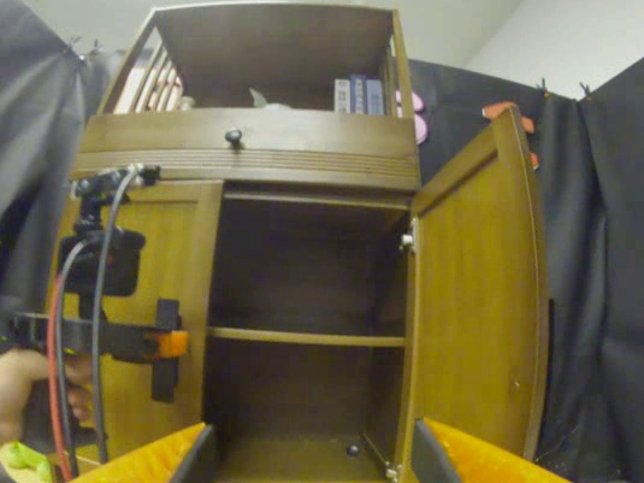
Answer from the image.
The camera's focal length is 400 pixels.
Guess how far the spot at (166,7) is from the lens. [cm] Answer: 73.1 centimetres
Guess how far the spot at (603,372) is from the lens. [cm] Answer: 85.5 centimetres
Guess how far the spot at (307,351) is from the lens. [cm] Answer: 82.7 centimetres
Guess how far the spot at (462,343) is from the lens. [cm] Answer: 36.8 centimetres
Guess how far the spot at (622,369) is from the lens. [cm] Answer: 79.3 centimetres
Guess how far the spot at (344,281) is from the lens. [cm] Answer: 83.9 centimetres
